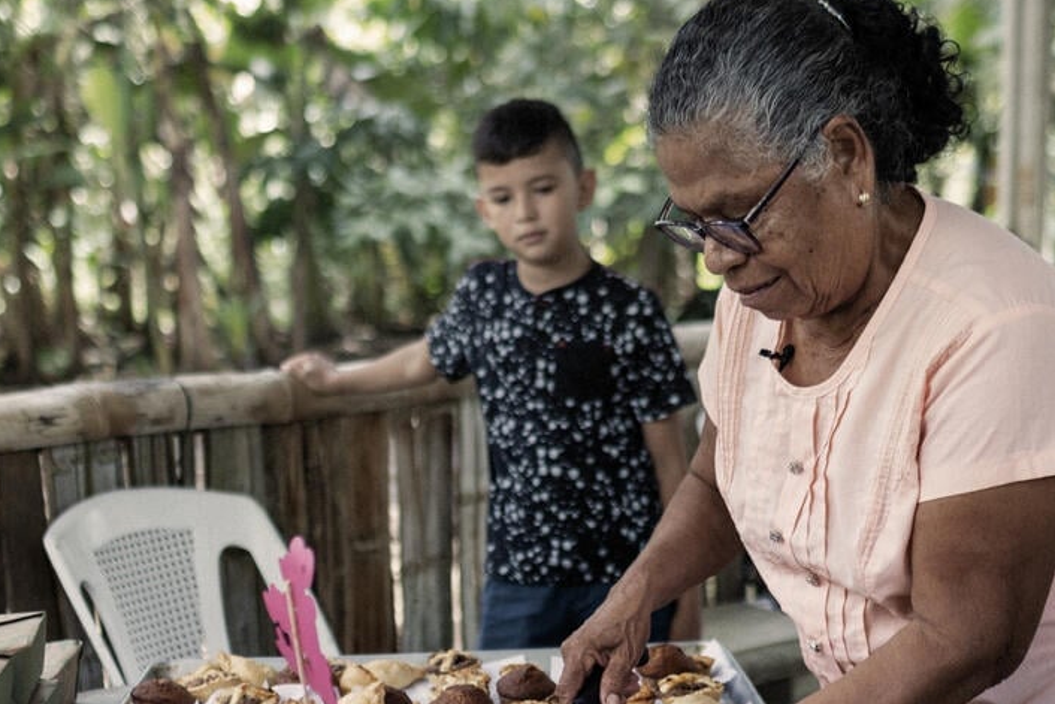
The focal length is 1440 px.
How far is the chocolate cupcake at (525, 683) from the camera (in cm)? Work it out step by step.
Endpoints: (495, 686), (554, 682)
Real span: about 7.9 cm
Apparent span = sqrt((554 - 495)^2 + (686 - 682)^2) = 59 px
Distance from the camera = focal length * real span / apparent span = 1440 * 7.9 / 59 = 192.8 cm
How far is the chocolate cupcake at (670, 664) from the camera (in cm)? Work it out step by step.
Endpoints: (636, 669), (712, 660)
Real span: about 10.6 cm
Apparent span = sqrt((712 - 636)^2 + (669 - 660)^2) = 77 px
Distance from the camera = focal length * real span / apparent span = 1440 * 10.6 / 77 = 198.2 cm
